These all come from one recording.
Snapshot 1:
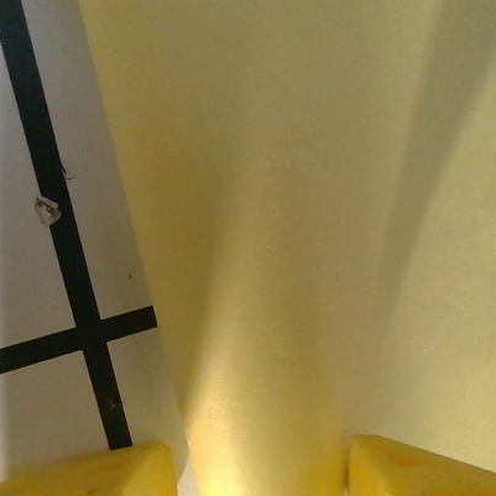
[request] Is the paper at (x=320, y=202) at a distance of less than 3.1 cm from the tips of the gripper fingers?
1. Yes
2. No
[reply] 2
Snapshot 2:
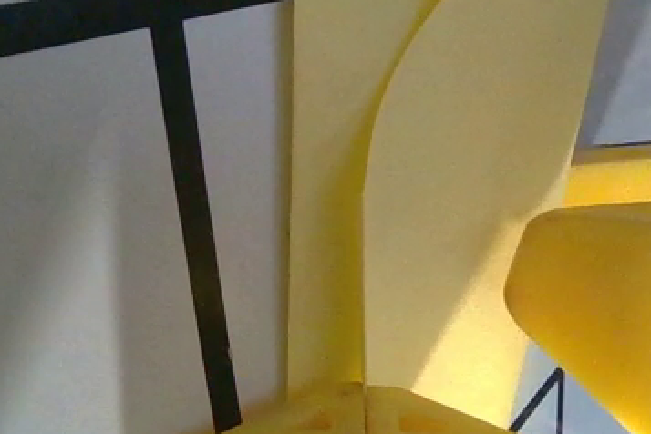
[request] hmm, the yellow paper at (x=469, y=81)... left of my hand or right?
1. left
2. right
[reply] 2
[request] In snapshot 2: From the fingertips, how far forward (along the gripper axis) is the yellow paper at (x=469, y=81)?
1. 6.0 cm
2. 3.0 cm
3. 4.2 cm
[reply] 2
